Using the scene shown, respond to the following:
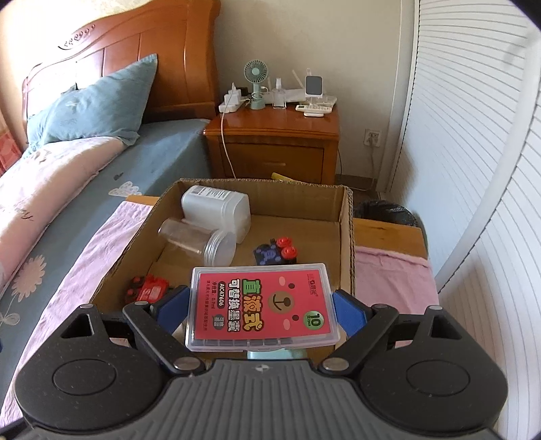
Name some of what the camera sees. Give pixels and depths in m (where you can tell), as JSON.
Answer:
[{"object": "plastic case", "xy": [262, 306], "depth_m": 0.124}, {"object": "cardboard box", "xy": [344, 237]}]

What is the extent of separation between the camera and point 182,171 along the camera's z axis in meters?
0.79

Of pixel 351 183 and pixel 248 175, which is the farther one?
pixel 351 183

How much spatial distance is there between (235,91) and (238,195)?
790mm

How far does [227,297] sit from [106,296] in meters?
0.19

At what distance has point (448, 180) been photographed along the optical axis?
0.58 metres

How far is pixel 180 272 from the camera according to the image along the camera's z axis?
1.010ft

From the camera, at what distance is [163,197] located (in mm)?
328

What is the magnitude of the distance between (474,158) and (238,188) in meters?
0.56

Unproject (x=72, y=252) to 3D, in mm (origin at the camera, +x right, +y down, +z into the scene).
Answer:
(-464, 49, 480)

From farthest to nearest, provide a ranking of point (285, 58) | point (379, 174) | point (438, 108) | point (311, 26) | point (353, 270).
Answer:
point (379, 174)
point (285, 58)
point (311, 26)
point (438, 108)
point (353, 270)

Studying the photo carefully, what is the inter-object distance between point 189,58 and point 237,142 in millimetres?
443

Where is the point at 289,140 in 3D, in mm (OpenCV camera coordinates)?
(86, -303, 798)

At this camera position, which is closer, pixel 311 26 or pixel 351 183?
pixel 311 26

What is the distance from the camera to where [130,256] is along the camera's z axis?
0.883 ft

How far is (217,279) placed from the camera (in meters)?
0.13

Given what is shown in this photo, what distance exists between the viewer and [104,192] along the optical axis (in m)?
0.65

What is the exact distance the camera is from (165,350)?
0.06m
